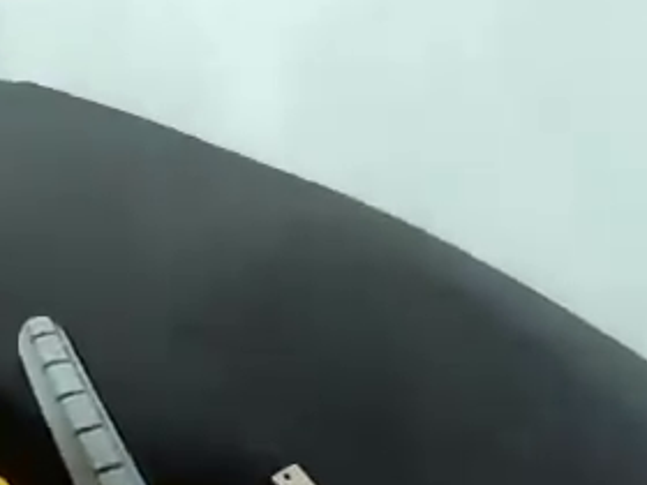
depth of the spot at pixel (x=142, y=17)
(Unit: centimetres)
around 50.6 centimetres
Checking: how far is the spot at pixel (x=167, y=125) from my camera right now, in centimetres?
around 51.8 centimetres
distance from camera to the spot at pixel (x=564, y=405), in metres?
around 0.231 metres
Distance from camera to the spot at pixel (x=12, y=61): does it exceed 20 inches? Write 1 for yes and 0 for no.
1
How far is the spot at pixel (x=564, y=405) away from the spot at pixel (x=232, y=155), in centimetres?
around 35.5 centimetres
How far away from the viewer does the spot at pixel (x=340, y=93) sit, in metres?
around 0.415 metres
